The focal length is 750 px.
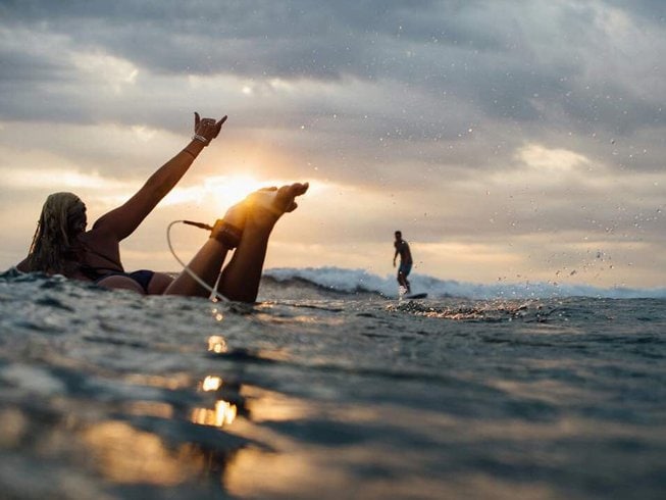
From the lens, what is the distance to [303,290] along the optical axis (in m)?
33.1

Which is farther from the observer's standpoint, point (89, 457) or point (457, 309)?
point (457, 309)

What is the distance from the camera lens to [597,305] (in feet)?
33.6

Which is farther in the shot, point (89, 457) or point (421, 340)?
point (421, 340)

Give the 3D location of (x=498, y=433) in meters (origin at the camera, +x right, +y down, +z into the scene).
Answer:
(0.55, 0.61, 2.50)

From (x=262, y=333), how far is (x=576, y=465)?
2.57 meters

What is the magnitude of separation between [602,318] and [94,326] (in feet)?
17.5

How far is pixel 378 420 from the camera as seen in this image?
8.38ft

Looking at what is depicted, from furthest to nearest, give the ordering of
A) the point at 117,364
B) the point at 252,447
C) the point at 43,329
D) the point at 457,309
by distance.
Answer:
the point at 457,309
the point at 43,329
the point at 117,364
the point at 252,447

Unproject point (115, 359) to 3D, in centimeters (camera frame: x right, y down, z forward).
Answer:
(-97, 49, 337)

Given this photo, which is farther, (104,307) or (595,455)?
(104,307)

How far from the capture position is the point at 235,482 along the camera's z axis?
1.90m

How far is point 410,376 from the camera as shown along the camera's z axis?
11.2ft

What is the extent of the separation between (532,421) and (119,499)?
60.3 inches

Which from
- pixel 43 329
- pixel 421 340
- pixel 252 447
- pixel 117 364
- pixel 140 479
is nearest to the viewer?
pixel 140 479

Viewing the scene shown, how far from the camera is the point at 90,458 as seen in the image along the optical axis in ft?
6.57

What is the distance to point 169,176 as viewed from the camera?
6.95 meters

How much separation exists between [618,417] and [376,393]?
0.91 m

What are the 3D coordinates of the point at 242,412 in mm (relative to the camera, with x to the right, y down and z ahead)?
(-318, 570, 2633)

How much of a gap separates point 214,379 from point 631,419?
1.64 meters

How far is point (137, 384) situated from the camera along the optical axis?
2920mm

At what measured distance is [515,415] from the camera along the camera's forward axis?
2.75m

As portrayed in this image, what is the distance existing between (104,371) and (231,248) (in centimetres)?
245
